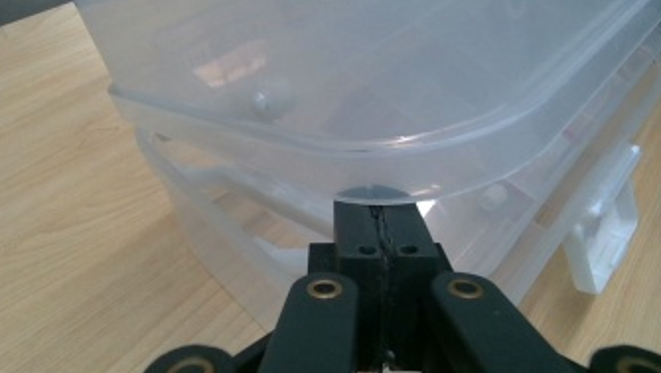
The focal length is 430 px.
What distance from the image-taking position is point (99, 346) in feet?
0.765

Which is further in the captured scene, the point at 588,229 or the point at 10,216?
the point at 10,216

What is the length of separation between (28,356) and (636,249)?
0.394 meters

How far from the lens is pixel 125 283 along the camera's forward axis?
257 millimetres

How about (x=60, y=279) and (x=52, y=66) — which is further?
(x=52, y=66)

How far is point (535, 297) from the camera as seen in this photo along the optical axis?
10.90 inches

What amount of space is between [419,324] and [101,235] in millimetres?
255

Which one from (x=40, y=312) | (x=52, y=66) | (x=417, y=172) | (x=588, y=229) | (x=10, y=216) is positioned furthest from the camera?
(x=52, y=66)

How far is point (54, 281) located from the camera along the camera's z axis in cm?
25.3

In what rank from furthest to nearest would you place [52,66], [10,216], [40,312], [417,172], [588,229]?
[52,66] > [10,216] > [40,312] > [588,229] > [417,172]

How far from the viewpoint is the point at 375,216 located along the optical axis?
10.1 cm

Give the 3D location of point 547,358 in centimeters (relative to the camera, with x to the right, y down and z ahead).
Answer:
(2.9, 2.3, 5.7)

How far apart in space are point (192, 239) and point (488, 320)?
0.230 metres

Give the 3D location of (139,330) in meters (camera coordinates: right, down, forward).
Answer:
(-0.109, 0.082, 0.240)

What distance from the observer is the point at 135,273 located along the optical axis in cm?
26.2

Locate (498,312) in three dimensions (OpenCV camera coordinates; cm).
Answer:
(2.6, 2.0, 6.7)

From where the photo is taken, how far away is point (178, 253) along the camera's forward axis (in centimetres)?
27.3

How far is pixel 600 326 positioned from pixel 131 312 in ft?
0.942

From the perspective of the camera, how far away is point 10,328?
23.4 centimetres

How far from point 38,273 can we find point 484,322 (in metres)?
0.278

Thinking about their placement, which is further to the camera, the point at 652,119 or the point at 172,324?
the point at 652,119

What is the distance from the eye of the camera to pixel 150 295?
0.833 feet

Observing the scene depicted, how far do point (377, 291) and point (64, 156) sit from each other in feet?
1.015
